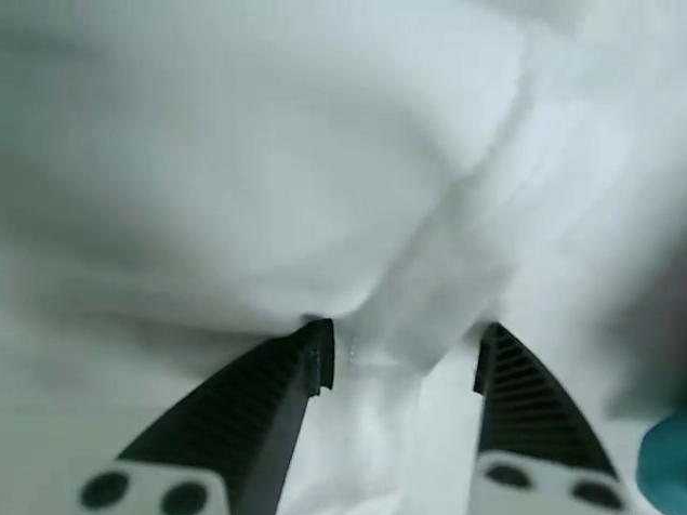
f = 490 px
Question: How far into the scene is the spot at pixel x=18, y=305, counting from the camera? Answer in centimetres. Return JSON.
Answer: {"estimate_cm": 12.2}

Question: How far into the scene is the spot at pixel x=365, y=355, counting from the camera? Answer in centimetres. Return JSON.
Answer: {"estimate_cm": 13.1}

Question: How far into the scene is the spot at pixel x=88, y=274, counting from the camera? Answer in centimetres. Return JSON.
Answer: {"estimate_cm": 11.4}

Question: How far into the scene is the spot at pixel x=78, y=218, counting from the camera? Answer in centimetres. Return JSON.
Answer: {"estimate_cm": 10.4}

Question: How far into the scene is the spot at pixel x=121, y=41, counting from the camera? Answer in centimetres. Return JSON.
Answer: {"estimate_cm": 8.1}

Question: How far into the scene is the spot at pixel x=409, y=451, counting from the camera? Answer in centimetres. Return JSON.
Answer: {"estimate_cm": 16.0}

Question: How far off is the spot at pixel x=380, y=44 from whoever took this picture? Answer in centimetres. Return JSON.
Answer: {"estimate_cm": 8.0}

Question: How far from the spot at pixel x=18, y=305 is the spot at pixel x=88, y=274? Answer in centimetres. Return JSON.
Answer: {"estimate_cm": 2.4}

